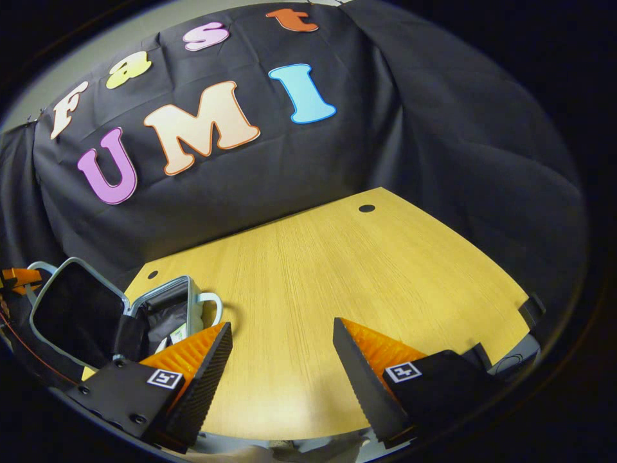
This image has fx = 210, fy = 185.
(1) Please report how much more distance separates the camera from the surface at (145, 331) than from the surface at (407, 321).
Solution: The surface at (145, 331) is 1.9 inches farther back.
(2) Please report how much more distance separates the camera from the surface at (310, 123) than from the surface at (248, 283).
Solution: The surface at (310, 123) is 5.9 inches farther back.
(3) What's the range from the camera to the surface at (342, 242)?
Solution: Around 22.2 inches.
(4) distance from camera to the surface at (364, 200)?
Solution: About 29.8 inches from the camera.
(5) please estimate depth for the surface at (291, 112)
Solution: Somewhere near 24.4 inches.
